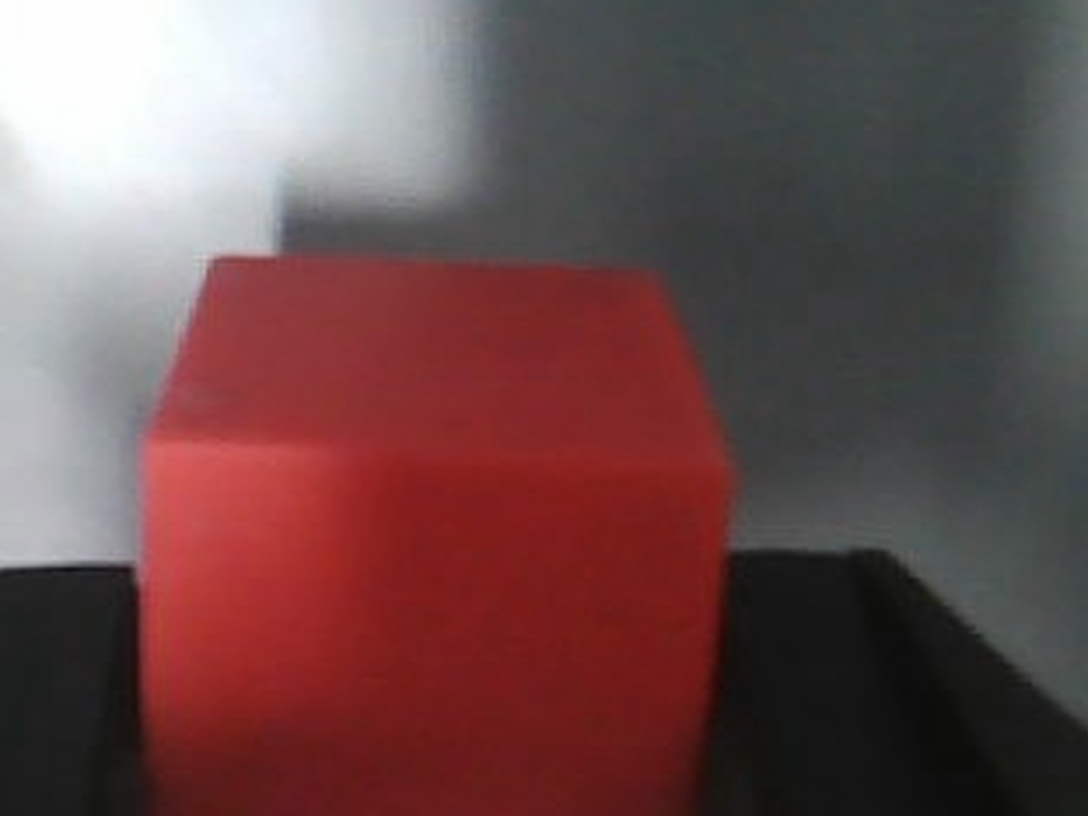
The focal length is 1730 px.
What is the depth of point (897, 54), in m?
0.147
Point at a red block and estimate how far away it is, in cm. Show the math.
Position in the image: (435, 481)
Edge pixels: (140, 589), (717, 608)
Size in pixels = √((717 − 140)² + (608 − 589)²) = 577 px
Actual size ≈ 3.3 cm
Depth = focal length × actual size / size in pixels = 1730 × 3.3 / 577 = 9.9 cm
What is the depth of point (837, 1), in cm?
14.7
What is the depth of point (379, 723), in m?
0.101
